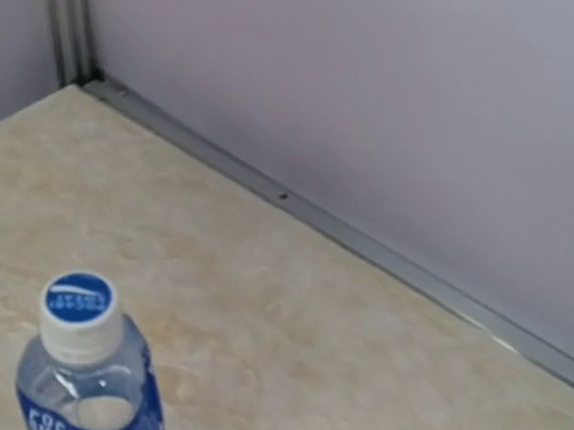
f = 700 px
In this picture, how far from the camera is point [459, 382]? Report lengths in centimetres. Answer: I'd say 48.9 cm.
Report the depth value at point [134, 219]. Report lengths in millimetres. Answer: The camera is 578 mm from point [134, 219].
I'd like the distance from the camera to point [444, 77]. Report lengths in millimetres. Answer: I'd say 480 mm.
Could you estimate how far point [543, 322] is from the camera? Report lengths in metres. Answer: Estimated at 0.537 m.
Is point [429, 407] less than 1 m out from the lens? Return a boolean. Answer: True
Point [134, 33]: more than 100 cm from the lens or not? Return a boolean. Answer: False
